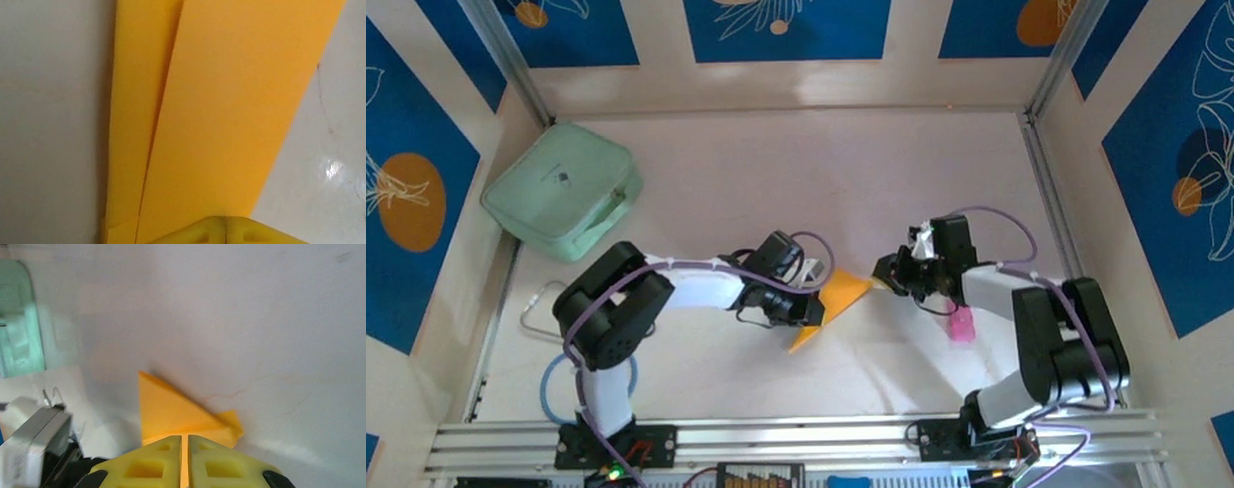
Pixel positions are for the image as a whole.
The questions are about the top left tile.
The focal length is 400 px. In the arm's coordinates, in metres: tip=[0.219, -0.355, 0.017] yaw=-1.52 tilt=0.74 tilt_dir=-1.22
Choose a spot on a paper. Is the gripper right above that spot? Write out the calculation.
Paper: at (229, 51)
Spot straight below the gripper: (219, 233)
Offset right in the image ≈ -0.002 m
Offset up in the image ≈ 0.045 m
Image right, in the arm's axes = (cos(yaw), sin(yaw)) = (cos(-1.52), sin(-1.52)) = (0.051, -0.999)
Image up, in the arm's axes = (-sin(yaw), cos(yaw)) = (0.999, 0.051)
Move = offset right × image right + offset up × image up = -0.002 × (0.051, -0.999) + 0.045 × (0.999, 0.051) = (0.045, 0.004) m
Goal = tip + move = (0.219, -0.355) + (0.045, 0.004) = (0.264, -0.351) m
Distance to move = √(0.045² + 0.004²) = 0.045 m
Lined up (within 0.02 m)? 0.045 ≥ 0.02, so no
